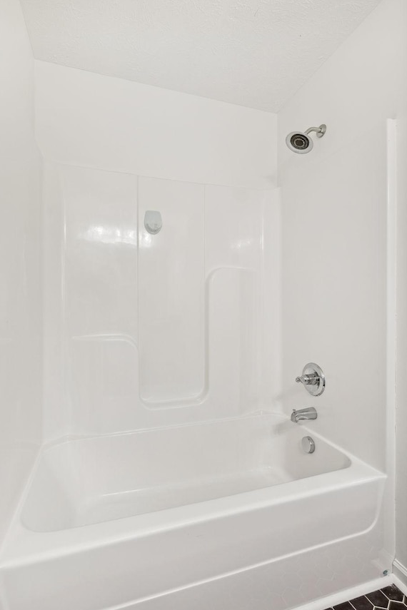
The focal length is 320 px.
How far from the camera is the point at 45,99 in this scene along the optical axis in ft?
5.57

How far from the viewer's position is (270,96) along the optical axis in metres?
2.04

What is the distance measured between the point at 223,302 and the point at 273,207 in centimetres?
72

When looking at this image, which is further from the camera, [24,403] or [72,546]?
[24,403]

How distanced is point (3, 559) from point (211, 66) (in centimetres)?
228

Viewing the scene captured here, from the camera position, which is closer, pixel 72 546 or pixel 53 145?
pixel 72 546

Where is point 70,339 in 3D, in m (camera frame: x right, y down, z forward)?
(-0.72, 0.19, 1.71)

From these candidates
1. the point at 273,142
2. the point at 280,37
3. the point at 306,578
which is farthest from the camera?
the point at 273,142

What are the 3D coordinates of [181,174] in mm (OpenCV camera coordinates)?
(-135, -794, 1967)

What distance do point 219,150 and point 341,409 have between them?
1.68m

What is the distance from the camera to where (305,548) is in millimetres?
1187

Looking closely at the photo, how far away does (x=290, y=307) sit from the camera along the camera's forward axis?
2039mm

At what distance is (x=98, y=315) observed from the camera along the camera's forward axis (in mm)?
1755

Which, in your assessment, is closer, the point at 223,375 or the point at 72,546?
the point at 72,546

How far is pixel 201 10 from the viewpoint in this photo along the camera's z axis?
1425mm

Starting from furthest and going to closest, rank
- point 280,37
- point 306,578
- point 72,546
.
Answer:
point 280,37
point 306,578
point 72,546

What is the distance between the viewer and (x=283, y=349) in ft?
6.92

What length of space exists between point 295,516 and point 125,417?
101 cm

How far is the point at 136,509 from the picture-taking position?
1.65 metres

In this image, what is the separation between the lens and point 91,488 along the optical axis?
1.67 meters

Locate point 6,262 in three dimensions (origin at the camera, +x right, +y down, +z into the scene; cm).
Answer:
(-65, -14, 104)

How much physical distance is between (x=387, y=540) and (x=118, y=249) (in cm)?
186

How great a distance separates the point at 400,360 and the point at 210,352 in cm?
100
